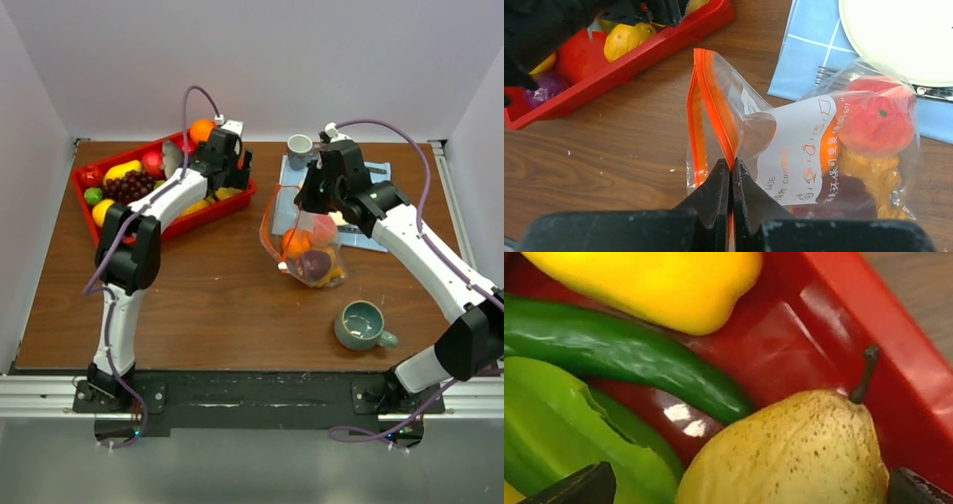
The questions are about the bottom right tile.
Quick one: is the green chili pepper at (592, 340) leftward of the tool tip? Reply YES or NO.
YES
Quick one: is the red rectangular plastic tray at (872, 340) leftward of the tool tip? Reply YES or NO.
NO
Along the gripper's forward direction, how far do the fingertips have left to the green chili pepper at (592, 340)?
I'd say 6.4 centimeters.
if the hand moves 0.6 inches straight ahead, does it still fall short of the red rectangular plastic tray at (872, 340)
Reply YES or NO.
YES
